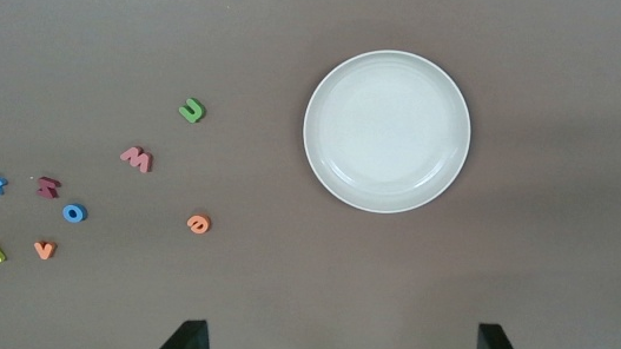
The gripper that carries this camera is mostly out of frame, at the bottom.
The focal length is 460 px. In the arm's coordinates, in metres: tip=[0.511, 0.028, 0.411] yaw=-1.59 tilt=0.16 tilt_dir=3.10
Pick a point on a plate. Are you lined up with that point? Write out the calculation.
Plate: at (387, 119)
Going straight down, the gripper lands at: (366, 124)
Gap right in the picture ≈ 0.025 m
Gap up in the picture ≈ 0.005 m
Picture right, in the arm's axes = (cos(yaw), sin(yaw)) = (cos(-1.59), sin(-1.59)) = (-0.019, -1.000)
Picture up, in the arm's axes = (-sin(yaw), cos(yaw)) = (1.000, -0.019)
Move = gap right * picture right + gap up * picture up = 0.025 * (-0.019, -1.000) + 0.005 * (1.000, -0.019) = (0.005, -0.025) m
Goal = tip + move = (0.511, 0.028) + (0.005, -0.025) = (0.516, 0.003) m
Distance to move = sqrt(0.005^2 + (-0.025)^2) = 0.025 m
Lined up (within 0.02 m)? 0.025 >= 0.02, so no
